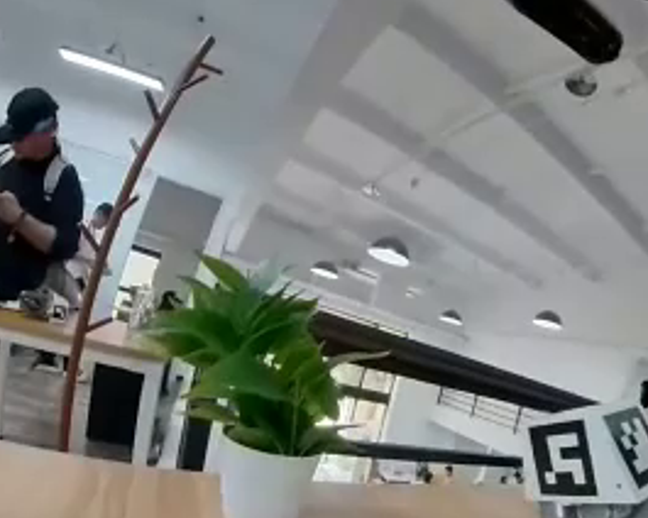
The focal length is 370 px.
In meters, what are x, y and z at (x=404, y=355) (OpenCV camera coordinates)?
(0.161, 0.199, 0.756)

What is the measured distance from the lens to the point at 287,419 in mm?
367

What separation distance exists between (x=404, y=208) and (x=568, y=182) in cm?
267.8

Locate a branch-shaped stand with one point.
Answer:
[101, 269]

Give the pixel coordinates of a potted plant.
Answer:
(267, 382)

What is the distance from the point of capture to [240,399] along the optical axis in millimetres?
354

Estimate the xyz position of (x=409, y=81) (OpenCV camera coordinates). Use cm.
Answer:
(76.9, -190.9, 398.3)

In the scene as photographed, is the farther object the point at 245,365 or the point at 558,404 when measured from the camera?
the point at 558,404

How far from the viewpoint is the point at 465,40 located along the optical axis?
3190 millimetres

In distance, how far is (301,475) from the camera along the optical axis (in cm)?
34.9

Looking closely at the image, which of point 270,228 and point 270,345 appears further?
point 270,228

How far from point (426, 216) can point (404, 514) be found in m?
6.08

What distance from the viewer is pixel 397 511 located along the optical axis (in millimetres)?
465

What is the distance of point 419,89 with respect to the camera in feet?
13.22

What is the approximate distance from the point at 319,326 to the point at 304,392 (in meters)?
0.32

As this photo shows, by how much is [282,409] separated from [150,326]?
146 millimetres

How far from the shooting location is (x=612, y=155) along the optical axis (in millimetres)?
3333

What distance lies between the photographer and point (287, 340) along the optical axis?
0.40 m
